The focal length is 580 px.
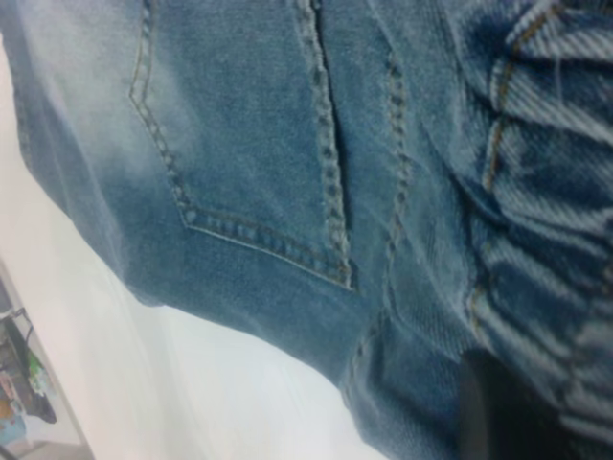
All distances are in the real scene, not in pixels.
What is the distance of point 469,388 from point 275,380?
22.6cm

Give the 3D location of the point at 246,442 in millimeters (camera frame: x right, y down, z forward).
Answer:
(-37, 140, 400)

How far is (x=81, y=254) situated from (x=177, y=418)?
174 millimetres

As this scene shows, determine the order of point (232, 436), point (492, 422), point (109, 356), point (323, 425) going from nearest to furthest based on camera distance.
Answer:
point (492, 422)
point (323, 425)
point (232, 436)
point (109, 356)

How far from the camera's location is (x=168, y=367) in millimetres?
470

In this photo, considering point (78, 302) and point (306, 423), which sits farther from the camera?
point (78, 302)

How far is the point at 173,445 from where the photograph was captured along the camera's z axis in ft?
1.750

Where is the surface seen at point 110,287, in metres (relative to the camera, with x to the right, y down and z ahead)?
(-0.166, 0.044, 0.510)

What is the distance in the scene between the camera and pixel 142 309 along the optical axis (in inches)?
18.32

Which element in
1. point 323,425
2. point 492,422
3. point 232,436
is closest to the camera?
point 492,422

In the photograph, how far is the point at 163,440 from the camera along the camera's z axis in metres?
0.555

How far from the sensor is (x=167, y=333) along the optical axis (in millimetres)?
444

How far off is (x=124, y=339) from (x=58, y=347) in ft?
0.935

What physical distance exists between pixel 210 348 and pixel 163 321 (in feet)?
0.222

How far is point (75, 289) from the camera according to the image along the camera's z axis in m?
0.602

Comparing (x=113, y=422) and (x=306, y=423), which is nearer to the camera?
(x=306, y=423)

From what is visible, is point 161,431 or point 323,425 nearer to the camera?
point 323,425

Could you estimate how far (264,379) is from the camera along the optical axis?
0.347m

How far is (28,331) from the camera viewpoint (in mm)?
1656

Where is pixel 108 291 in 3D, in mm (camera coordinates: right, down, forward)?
(-171, 49, 520)

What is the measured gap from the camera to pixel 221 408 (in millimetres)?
413

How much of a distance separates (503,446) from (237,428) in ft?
1.121

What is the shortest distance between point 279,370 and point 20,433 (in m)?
2.869
